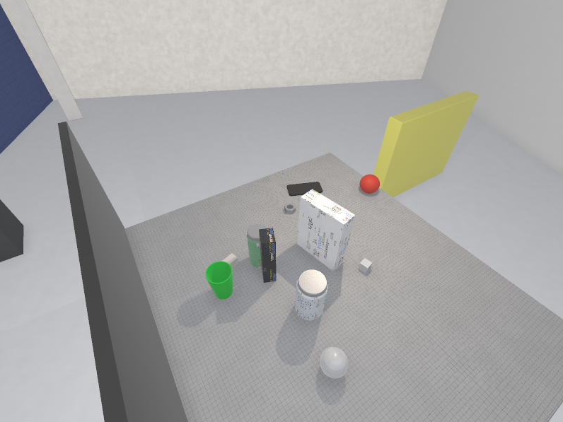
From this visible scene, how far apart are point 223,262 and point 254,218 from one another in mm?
299

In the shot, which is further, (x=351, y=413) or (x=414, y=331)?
(x=414, y=331)

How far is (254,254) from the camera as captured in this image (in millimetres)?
868

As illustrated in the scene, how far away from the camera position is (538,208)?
6.951 feet

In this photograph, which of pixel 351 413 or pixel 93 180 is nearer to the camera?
pixel 351 413

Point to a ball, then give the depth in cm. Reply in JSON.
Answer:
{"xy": [334, 362], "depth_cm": 65.4}

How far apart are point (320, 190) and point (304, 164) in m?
0.209

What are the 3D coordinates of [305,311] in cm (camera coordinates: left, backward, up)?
(-6.4, -75.5, -26.5)

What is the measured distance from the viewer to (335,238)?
816 mm

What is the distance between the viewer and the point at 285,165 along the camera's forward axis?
8.181ft

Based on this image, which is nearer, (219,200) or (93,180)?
(93,180)

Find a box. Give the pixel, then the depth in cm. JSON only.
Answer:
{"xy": [268, 254], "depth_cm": 78.5}

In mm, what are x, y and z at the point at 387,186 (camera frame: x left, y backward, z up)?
(-758, -2037, 176)

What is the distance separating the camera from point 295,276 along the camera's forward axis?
89.4 centimetres

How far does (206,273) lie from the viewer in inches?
30.95

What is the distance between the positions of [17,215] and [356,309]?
2.433 m

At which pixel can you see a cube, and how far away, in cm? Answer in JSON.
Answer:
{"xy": [365, 265], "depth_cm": 89.3}

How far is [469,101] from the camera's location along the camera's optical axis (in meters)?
1.955

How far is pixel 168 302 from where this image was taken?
83.0 cm

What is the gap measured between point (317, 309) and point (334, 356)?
0.397 ft
